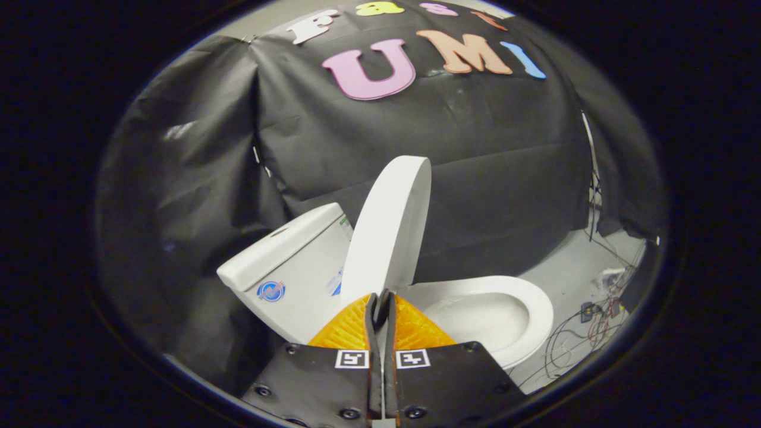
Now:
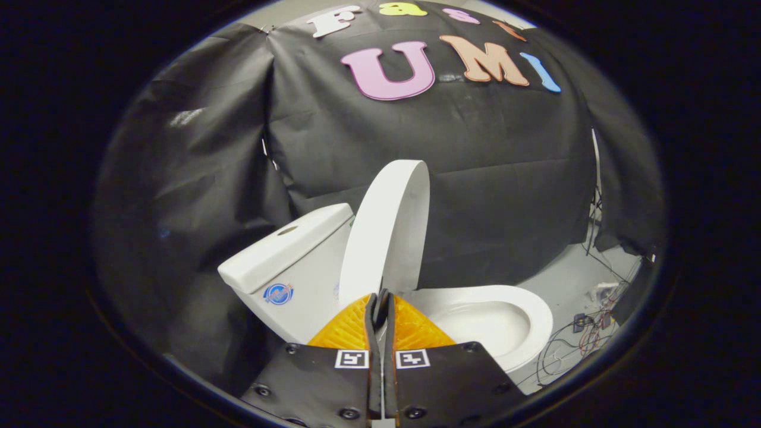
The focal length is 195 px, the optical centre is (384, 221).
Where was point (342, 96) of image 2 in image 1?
[326, 99]
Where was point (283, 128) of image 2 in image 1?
[272, 135]
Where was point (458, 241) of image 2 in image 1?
[454, 233]
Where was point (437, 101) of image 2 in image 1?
[421, 97]
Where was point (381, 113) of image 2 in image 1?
[366, 112]
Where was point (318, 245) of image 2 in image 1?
[308, 244]
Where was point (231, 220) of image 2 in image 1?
[228, 227]
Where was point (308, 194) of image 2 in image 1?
[302, 196]
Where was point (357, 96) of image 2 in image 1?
[340, 97]
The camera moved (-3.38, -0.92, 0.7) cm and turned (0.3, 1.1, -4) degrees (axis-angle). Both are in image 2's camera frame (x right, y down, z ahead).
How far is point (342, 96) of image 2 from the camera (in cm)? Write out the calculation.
Match in image 1: (326, 99)
Lens distortion: too large to triangulate
Estimated depth ≈ 51.8 cm
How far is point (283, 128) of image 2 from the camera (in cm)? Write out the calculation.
Match in image 1: (272, 135)
Lens distortion: too large to triangulate
Estimated depth ≈ 54.5 cm
